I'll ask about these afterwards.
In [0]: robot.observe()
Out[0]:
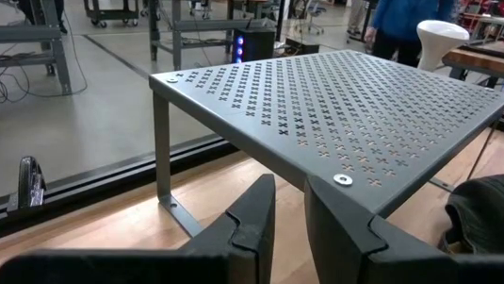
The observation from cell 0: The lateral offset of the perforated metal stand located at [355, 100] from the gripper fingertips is 0.06 m to the right.
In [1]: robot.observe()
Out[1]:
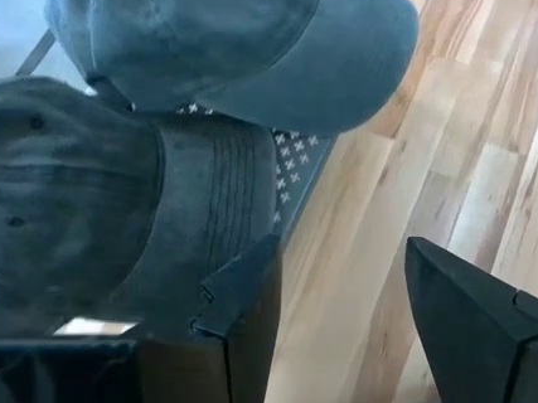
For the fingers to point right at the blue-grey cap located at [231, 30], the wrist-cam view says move up.
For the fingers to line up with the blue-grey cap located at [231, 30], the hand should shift 0.06 m to the left.
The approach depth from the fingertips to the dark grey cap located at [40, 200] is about 0.12 m.
